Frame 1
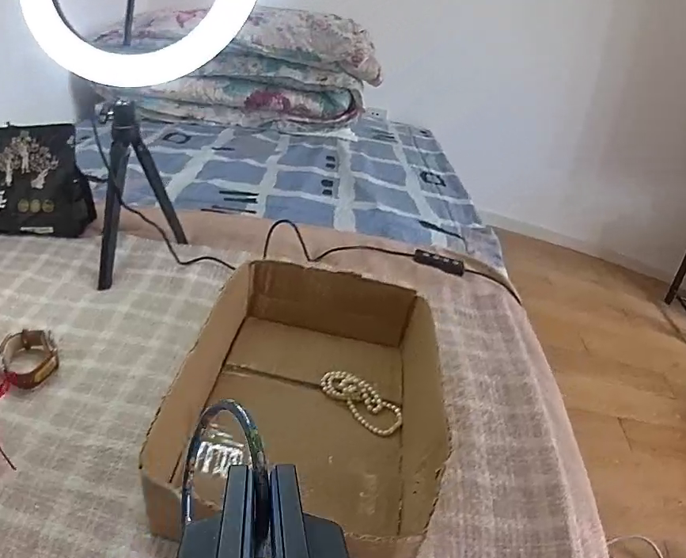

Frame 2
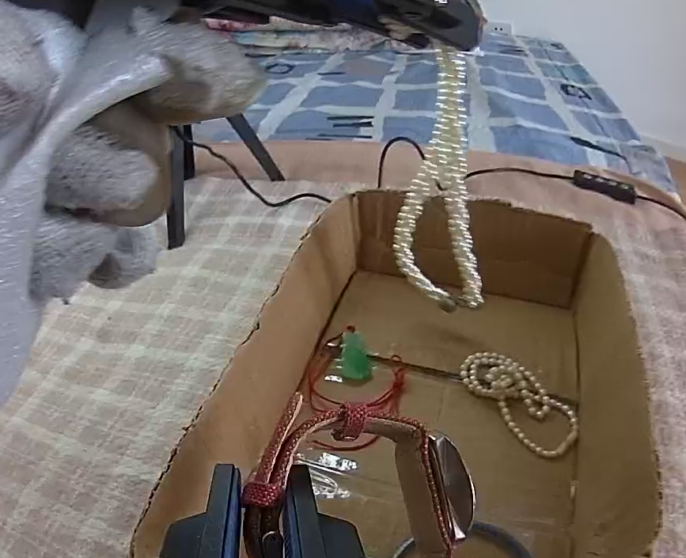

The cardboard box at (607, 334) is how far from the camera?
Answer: Around 23.0 centimeters
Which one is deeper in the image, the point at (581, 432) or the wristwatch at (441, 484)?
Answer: The point at (581, 432)
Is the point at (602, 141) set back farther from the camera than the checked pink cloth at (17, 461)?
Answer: Yes
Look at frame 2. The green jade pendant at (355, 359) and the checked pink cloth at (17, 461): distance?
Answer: Around 20.9 centimeters
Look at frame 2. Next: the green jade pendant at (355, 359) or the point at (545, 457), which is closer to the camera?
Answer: The point at (545, 457)
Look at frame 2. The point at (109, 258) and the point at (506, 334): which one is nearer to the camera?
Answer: The point at (109, 258)
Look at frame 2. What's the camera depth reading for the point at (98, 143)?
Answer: Around 8.9 centimeters
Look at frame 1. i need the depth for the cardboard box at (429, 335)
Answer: Around 39.5 centimeters
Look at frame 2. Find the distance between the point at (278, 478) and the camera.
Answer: Around 10.6 centimeters
